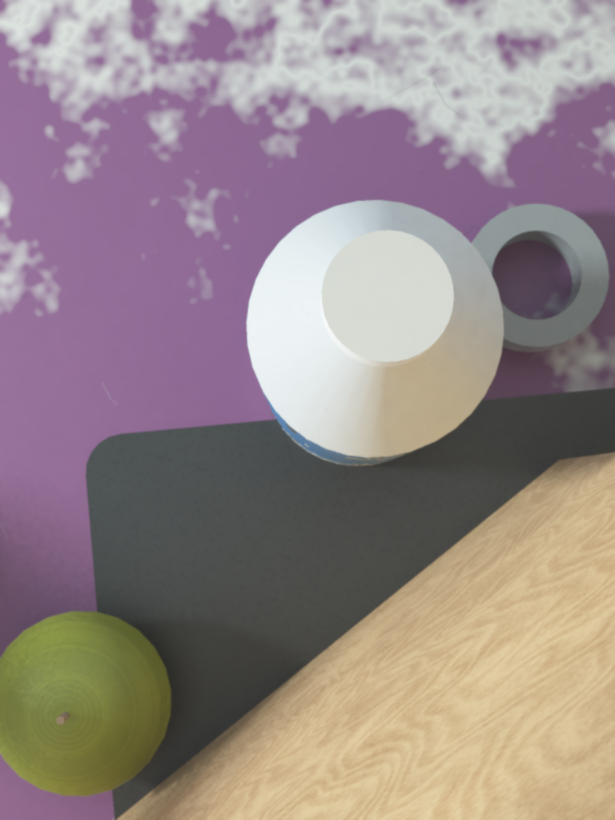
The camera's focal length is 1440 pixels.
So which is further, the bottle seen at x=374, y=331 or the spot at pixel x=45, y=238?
the spot at pixel x=45, y=238
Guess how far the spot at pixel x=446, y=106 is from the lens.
533 millimeters
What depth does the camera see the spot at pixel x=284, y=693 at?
491 millimeters
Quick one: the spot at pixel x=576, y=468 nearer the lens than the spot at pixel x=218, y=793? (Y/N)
N
